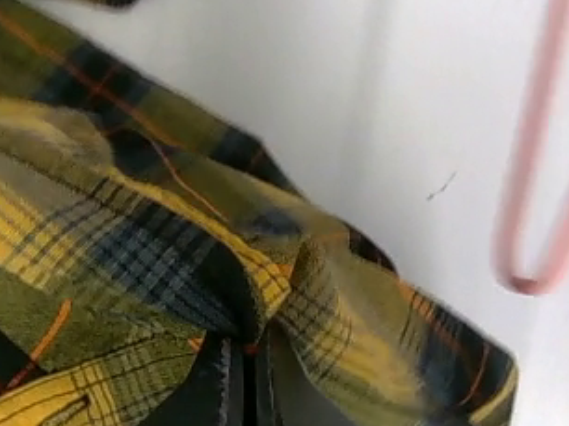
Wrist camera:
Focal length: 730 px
- closer one (point 504,285, point 15,51): Point 15,51
- point 396,166 or point 225,270 nearer camera: Point 225,270
- range to point 556,32: 51 centimetres
- camera depth of point 482,307: 49 centimetres
- point 235,164 depth from viewpoint: 45 centimetres
- range point 396,166 to point 504,285: 11 centimetres
